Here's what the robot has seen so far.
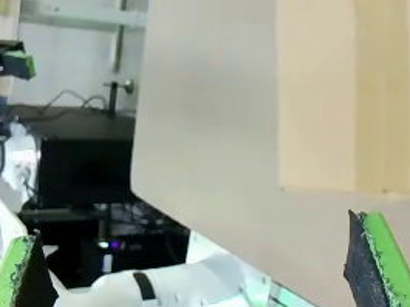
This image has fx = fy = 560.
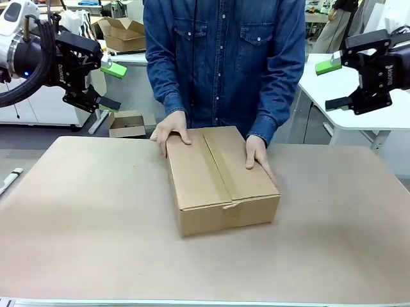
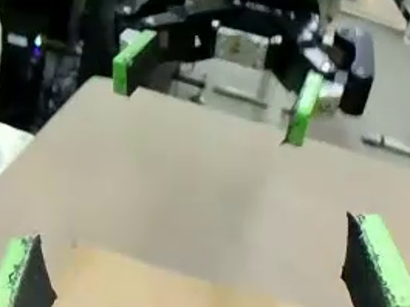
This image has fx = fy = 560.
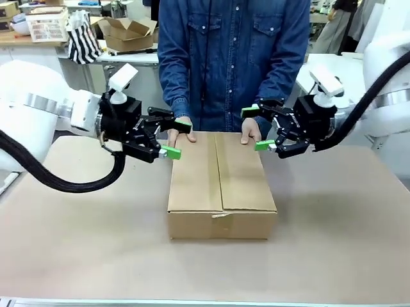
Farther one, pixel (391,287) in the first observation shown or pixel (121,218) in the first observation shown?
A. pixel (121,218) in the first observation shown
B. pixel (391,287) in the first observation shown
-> A. pixel (121,218) in the first observation shown
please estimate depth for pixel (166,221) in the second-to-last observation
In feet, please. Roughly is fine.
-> 2 feet
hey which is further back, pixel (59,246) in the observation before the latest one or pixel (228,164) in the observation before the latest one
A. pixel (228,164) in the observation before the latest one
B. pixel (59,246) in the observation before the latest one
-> A. pixel (228,164) in the observation before the latest one
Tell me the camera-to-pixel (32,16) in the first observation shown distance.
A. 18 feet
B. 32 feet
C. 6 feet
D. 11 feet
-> C. 6 feet
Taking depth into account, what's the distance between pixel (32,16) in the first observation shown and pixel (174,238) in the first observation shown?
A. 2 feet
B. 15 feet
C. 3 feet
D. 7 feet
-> C. 3 feet
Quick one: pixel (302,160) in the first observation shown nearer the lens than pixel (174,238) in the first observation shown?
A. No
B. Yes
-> B. Yes
